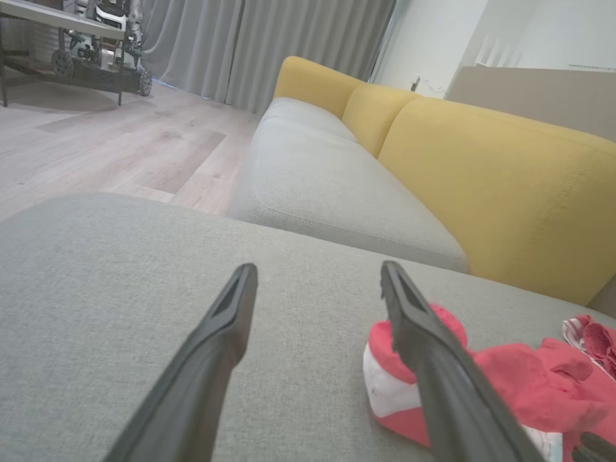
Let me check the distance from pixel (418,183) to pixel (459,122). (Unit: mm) 245 mm
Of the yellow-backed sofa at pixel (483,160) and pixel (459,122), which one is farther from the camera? Pixel (459,122)
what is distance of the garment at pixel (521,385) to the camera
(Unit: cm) 22.4 cm
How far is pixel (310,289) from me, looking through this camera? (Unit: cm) 34.4 cm
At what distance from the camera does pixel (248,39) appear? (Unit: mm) 3355 mm
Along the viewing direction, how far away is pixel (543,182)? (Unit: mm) 661 mm
